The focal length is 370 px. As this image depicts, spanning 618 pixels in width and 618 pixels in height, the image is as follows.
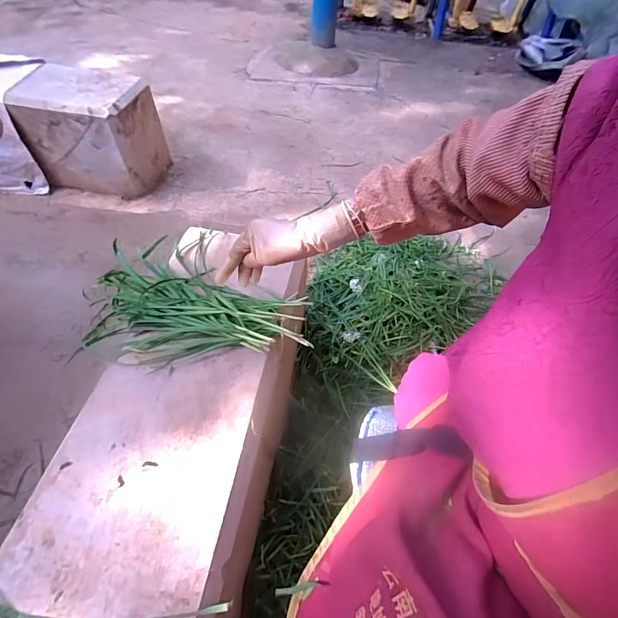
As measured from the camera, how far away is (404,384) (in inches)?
19.12

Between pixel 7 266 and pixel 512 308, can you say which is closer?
pixel 512 308

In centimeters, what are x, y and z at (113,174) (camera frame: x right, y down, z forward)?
(-64.4, -45.5, 124.1)

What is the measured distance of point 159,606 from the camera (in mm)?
430

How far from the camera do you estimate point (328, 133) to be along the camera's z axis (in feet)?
5.421

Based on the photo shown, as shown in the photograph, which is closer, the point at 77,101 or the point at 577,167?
the point at 577,167

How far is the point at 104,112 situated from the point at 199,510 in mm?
1101

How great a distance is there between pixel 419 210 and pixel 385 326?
46.8cm

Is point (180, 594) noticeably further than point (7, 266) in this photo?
No

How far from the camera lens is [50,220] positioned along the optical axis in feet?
4.073

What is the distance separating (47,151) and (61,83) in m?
0.219

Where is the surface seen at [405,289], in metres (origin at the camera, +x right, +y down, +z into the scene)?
(0.237, -0.051, 0.884)

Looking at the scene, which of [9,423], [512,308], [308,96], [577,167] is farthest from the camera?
[308,96]

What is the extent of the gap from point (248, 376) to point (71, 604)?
0.948ft

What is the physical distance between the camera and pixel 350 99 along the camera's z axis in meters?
1.947

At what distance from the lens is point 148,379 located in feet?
1.859

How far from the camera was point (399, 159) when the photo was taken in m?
1.542

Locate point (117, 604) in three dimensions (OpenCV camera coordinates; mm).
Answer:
(-195, 302, 432)

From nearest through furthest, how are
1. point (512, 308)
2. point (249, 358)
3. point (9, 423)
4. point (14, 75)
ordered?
point (512, 308)
point (249, 358)
point (9, 423)
point (14, 75)

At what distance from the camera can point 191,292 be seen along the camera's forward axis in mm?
637

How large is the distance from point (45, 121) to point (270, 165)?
74.0cm

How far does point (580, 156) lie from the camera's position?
0.642 feet

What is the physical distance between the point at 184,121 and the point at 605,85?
1.850 m
